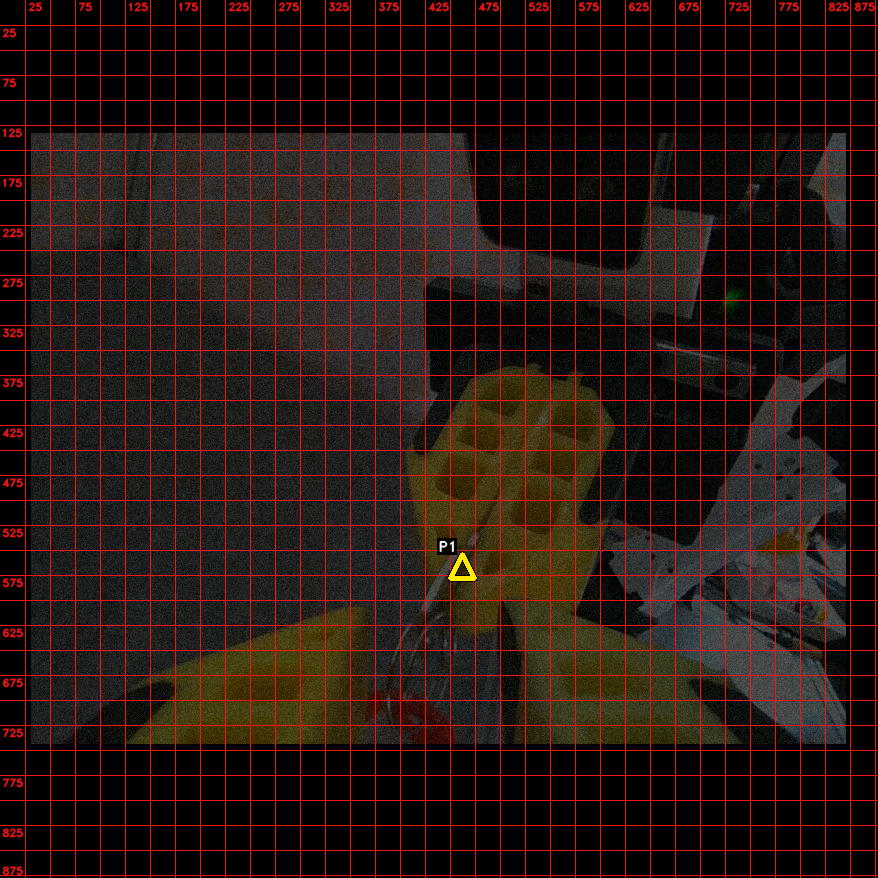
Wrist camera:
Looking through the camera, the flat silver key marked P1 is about 0.11 m away.
